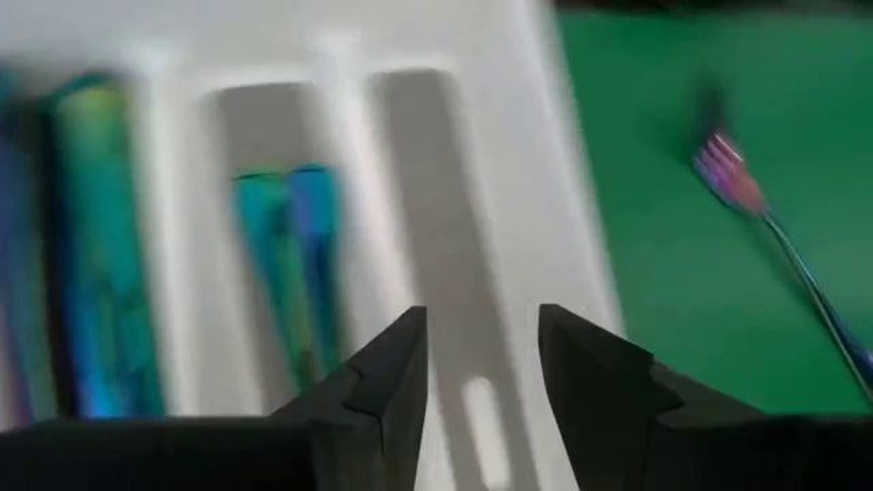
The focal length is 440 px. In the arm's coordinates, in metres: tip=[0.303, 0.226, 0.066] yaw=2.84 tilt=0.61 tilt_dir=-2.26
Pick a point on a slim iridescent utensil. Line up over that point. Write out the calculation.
Slim iridescent utensil: at (719, 162)
Where the gripper would land: (426, 327)
Offset right in the picture ≈ 0.145 m
Offset up in the picture ≈ 0.079 m
Picture right, in the arm's axes = (cos(yaw), sin(yaw)) = (cos(2.84), sin(2.84)) = (-0.955, 0.297)
Picture up, in the arm's axes = (-sin(yaw), cos(yaw)) = (-0.297, -0.955)
Move = offset right * picture right + offset up * picture up = 0.145 * (-0.955, 0.297) + 0.079 * (-0.297, -0.955) = (-0.162, -0.032) m
Target = tip + move = (0.303, 0.226) + (-0.162, -0.032) = (0.141, 0.194) m
Length of the move = sqrt((-0.162)^2 + (-0.032)^2) = 0.165 m
Lined up before the move (within 0.02 m)? 0.165 >= 0.02, so no
